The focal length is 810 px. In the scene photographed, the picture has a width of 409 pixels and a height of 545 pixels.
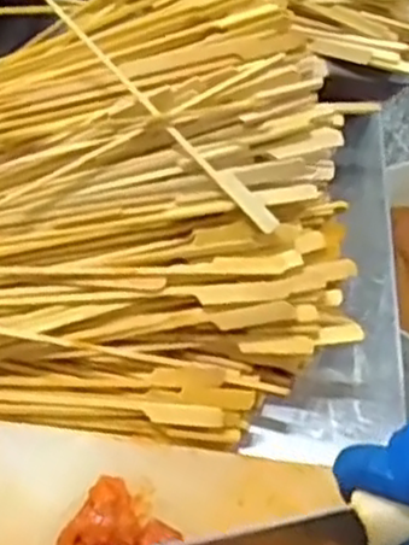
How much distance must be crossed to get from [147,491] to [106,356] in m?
0.075

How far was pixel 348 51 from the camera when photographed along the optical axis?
54.5 cm

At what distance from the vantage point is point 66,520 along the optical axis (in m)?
0.460

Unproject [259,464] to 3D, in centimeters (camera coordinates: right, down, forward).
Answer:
(3.1, 10.5, 48.0)

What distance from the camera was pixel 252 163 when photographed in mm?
462

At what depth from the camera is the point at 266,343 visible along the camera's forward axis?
474 millimetres

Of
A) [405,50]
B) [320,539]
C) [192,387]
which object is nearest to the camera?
[320,539]

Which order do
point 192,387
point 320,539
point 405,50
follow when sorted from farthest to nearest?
point 405,50 → point 192,387 → point 320,539

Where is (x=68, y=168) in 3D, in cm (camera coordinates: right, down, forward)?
(-8.0, -6.1, 47.0)

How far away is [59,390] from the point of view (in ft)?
1.576

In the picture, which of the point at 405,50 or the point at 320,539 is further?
the point at 405,50

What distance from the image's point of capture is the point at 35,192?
474 millimetres

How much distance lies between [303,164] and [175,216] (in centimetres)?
7.9

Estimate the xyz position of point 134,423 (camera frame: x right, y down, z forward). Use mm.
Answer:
(-39, 82, 475)

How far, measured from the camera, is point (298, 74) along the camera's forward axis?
46.7 cm

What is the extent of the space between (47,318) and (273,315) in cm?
12.7

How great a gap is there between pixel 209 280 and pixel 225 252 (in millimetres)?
18

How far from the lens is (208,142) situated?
47.0 cm

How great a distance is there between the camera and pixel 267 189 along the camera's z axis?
0.464 metres

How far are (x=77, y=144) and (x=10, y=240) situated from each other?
0.068m

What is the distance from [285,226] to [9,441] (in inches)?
7.67

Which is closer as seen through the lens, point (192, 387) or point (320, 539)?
point (320, 539)

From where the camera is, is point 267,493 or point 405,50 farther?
point 405,50
